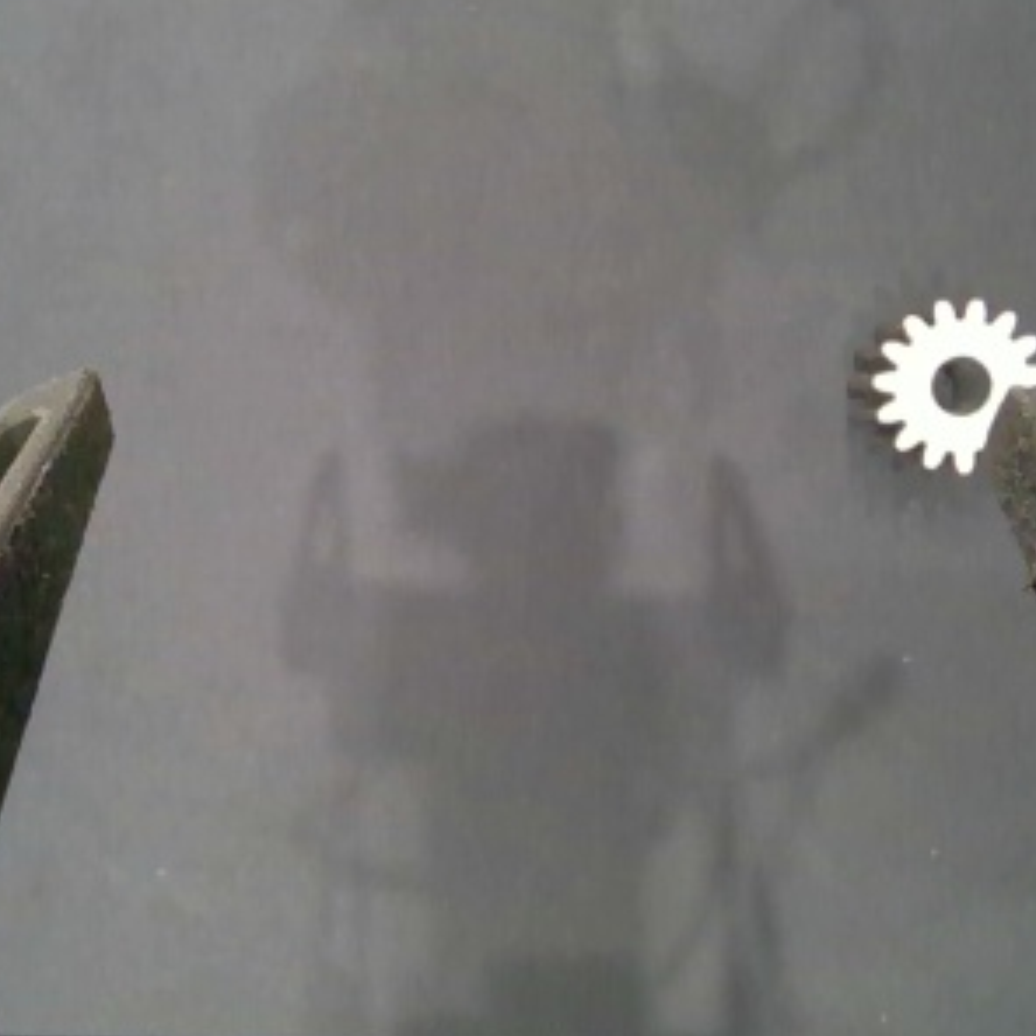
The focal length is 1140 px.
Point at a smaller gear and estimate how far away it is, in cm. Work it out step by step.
Pixel: (964, 348)
Edges: (896, 444), (1007, 313)
Size in pixels = √((1007 - 896)² + (444 - 313)²) = 172 px
Actual size ≈ 4.1 cm
Depth = focal length × actual size / size in pixels = 1140 × 4.1 / 172 = 27.2 cm
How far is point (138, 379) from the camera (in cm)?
31.7
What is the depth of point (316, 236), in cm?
31.2
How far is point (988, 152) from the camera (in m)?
0.298
